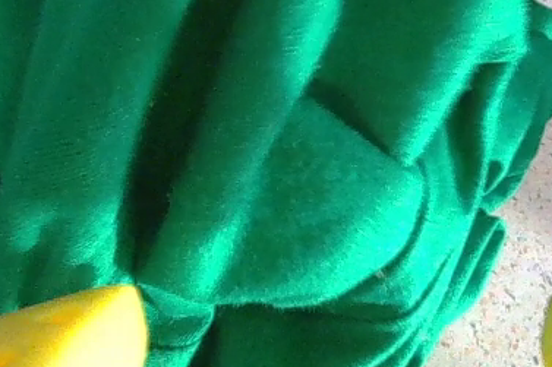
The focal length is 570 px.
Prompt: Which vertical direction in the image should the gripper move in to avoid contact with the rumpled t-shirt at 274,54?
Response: down

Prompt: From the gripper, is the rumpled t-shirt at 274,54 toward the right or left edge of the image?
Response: left

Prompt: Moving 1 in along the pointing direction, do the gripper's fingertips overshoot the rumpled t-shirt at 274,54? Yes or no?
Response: yes

